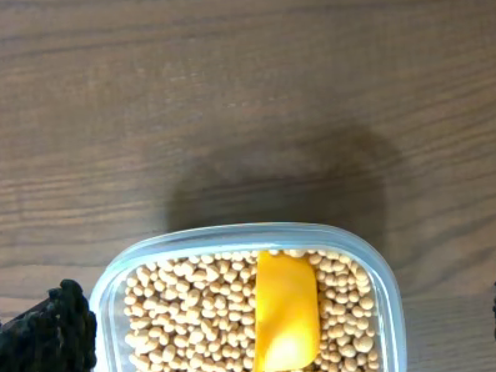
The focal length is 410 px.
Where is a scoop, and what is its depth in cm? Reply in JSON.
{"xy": [286, 311], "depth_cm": 20.7}
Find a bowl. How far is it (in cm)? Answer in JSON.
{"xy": [266, 236], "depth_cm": 20.8}
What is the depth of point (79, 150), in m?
0.28
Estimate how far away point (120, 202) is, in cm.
28.3
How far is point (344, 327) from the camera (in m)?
0.22
